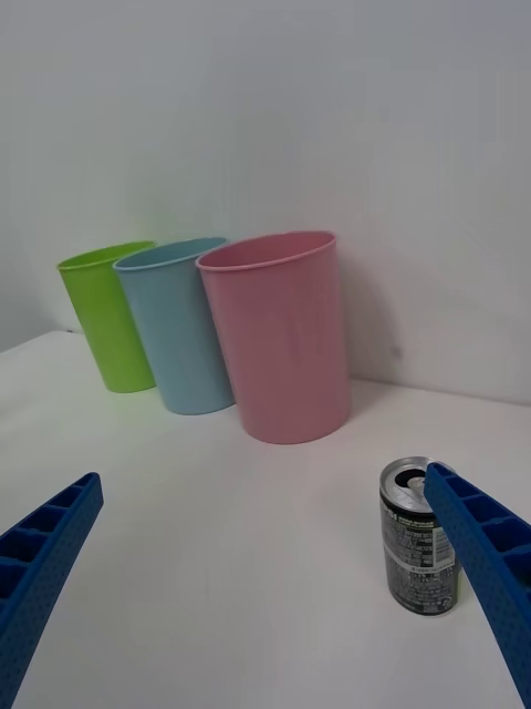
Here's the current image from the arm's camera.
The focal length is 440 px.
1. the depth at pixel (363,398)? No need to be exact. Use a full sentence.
The distance from the camera to pixel (363,398) comes out to 0.58 metres.
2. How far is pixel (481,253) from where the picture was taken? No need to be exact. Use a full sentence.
Pixel (481,253) lies at roughly 0.46 metres from the camera.
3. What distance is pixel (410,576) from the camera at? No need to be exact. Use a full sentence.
Pixel (410,576) has a depth from the camera of 0.29 metres.
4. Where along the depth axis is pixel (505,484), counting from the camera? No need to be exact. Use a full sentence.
The camera depth at pixel (505,484) is 0.40 metres.
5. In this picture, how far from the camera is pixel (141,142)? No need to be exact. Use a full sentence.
The depth of pixel (141,142) is 0.68 metres.
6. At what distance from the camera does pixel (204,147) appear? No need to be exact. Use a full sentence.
The distance from the camera to pixel (204,147) comes out to 0.62 metres.
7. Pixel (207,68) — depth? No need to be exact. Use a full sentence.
In this image, the depth of pixel (207,68) is roughly 0.56 metres.
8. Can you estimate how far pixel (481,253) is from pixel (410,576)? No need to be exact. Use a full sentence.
A string stretched from pixel (410,576) to pixel (481,253) would measure 0.34 metres.
